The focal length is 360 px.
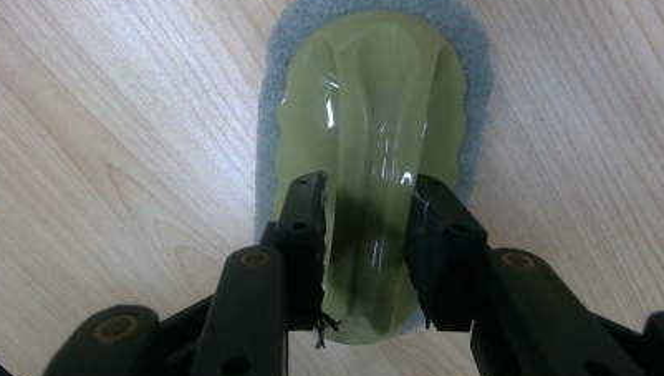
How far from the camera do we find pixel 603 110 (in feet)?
0.459

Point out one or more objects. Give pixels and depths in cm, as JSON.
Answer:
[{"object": "sponge", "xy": [368, 113], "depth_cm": 9.0}]

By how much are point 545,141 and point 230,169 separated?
5.09 inches

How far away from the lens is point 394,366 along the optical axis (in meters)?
0.180

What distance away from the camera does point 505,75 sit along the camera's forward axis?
0.138m

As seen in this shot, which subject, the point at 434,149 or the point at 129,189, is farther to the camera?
the point at 129,189

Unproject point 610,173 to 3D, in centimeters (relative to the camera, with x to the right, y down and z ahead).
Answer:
(11.4, -0.6, 14.7)

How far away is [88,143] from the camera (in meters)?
0.151

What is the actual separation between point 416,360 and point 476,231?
5.14 inches

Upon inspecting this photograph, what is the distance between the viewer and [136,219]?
0.160 m

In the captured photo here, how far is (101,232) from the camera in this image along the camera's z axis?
163mm

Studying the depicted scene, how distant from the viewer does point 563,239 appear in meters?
0.157

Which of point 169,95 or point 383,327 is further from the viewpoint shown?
point 169,95

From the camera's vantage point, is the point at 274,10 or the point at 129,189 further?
the point at 129,189

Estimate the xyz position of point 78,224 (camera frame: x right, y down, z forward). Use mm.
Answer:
(-115, 17, 162)

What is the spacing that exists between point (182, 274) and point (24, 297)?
0.083 m

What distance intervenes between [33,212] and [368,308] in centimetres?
16.0

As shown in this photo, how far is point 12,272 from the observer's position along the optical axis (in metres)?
0.170
